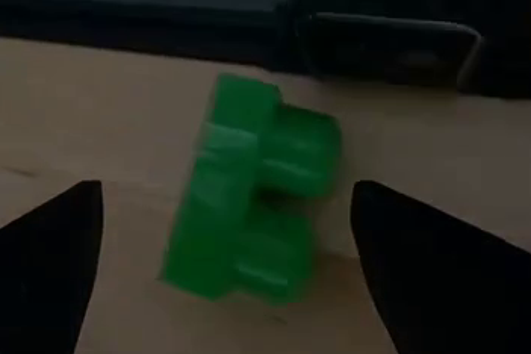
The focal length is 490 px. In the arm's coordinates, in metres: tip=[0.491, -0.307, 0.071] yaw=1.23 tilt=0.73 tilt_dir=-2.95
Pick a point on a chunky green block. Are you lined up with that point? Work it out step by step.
Chunky green block: at (242, 242)
Spot straight below the gripper: (285, 215)
Offset right in the image ≈ -0.010 m
Offset up in the image ≈ -0.007 m
Image right, in the arm's axes = (cos(yaw), sin(yaw)) = (cos(1.23), sin(1.23)) = (0.334, 0.942)
Image up, in the arm's axes = (-sin(yaw), cos(yaw)) = (-0.942, 0.334)
Move = offset right * image right + offset up * image up = -0.010 * (0.334, 0.942) + (-0.007) * (-0.942, 0.334) = (0.003, -0.012) m
New position = tip + move = (0.491, -0.307) + (0.003, -0.012) = (0.494, -0.319) m
Length of the move = sqrt(0.003^2 + (-0.012)^2) = 0.012 m
Lined up (within 0.02 m)? 0.012 < 0.02, so yes
